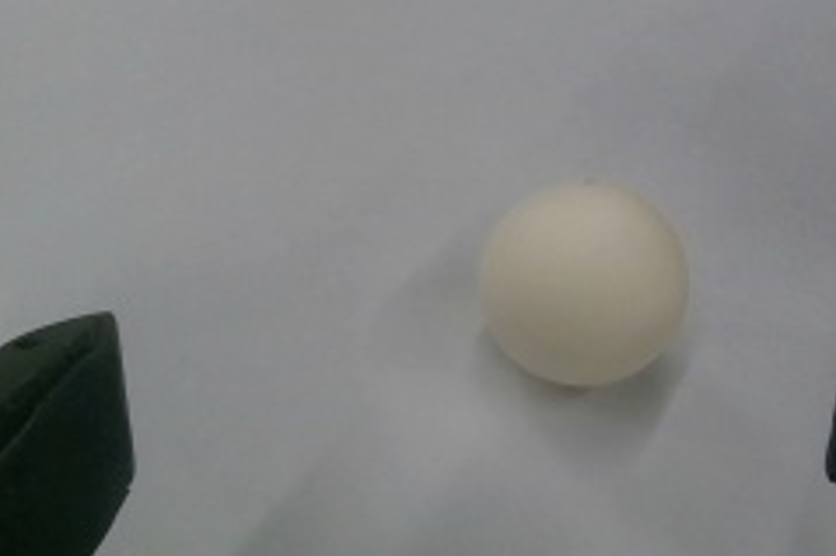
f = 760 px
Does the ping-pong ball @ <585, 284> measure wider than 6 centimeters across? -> No.
